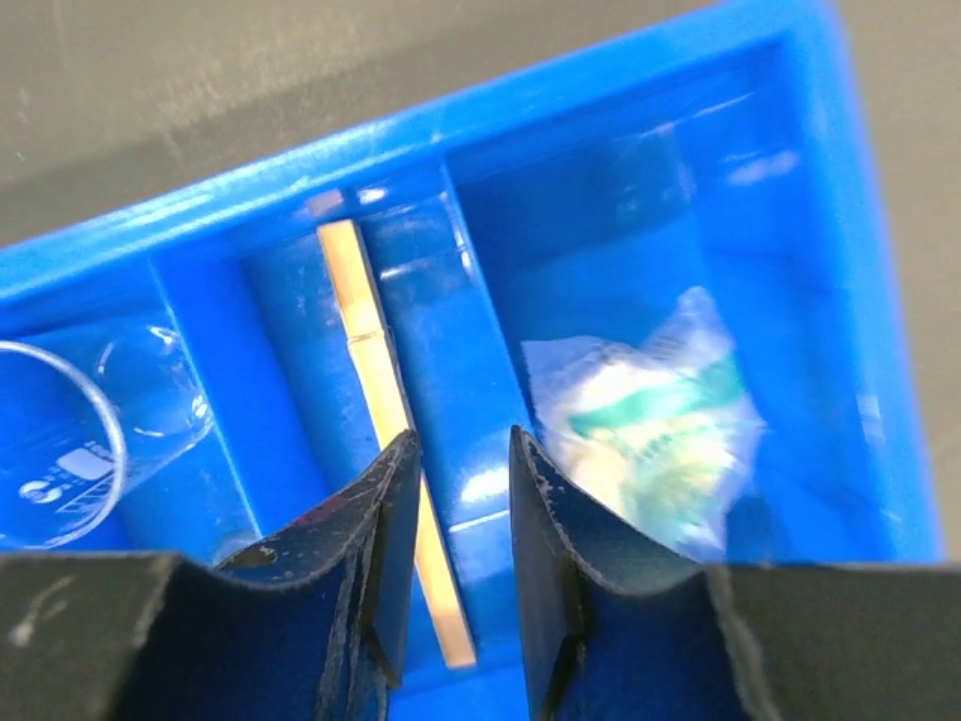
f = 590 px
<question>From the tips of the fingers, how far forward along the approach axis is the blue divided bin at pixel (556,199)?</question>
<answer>10.1 cm</answer>
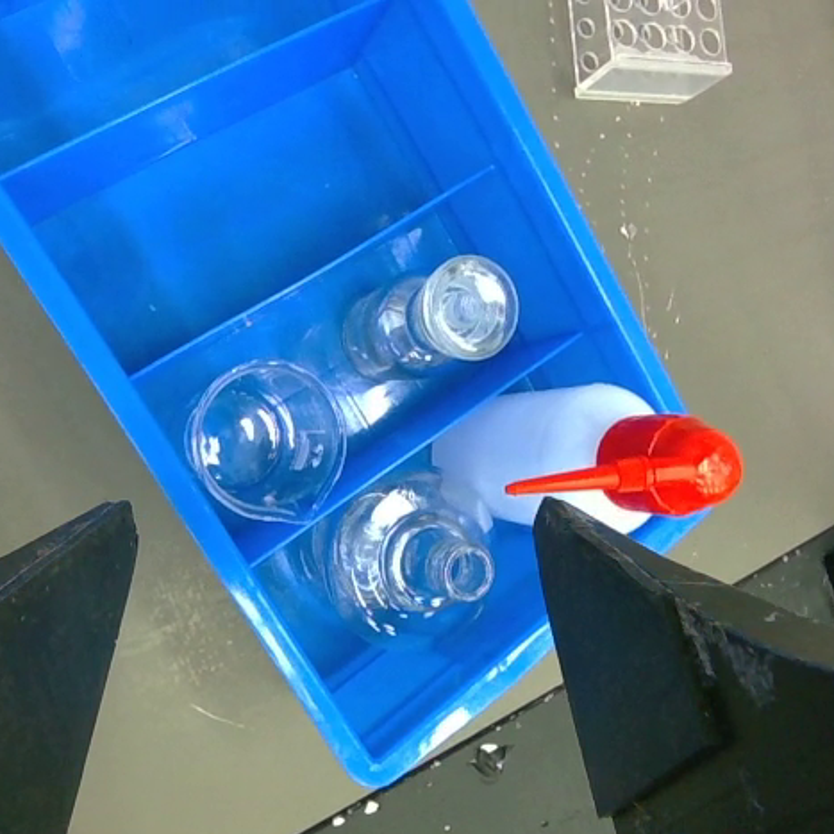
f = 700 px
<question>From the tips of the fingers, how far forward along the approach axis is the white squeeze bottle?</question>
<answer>7.2 cm</answer>
